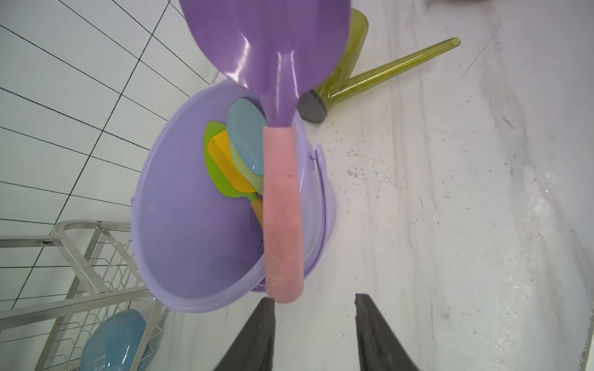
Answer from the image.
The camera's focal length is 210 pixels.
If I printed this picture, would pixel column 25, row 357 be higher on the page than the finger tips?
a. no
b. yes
a
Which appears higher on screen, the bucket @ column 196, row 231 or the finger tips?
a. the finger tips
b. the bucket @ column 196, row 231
b
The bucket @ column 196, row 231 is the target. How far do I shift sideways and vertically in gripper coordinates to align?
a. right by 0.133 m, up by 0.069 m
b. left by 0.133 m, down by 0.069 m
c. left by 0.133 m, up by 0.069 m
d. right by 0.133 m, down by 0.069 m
b
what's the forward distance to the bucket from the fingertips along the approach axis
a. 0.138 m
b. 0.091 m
a
